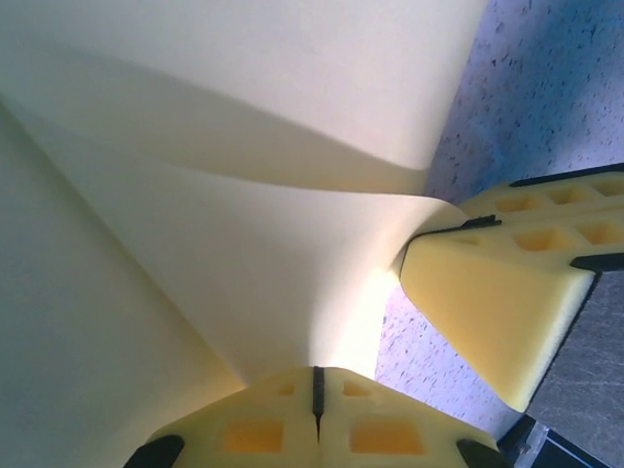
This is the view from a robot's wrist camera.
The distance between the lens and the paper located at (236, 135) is 6.5 cm.
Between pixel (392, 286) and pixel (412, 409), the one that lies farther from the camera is pixel (392, 286).
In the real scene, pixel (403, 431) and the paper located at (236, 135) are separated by 5.5 cm, point to point.
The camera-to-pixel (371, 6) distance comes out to 7.3 cm.
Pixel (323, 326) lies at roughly 10.1 cm from the camera.
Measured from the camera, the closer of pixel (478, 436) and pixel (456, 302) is pixel (478, 436).
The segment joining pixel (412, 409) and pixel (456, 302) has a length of 3.2 cm.
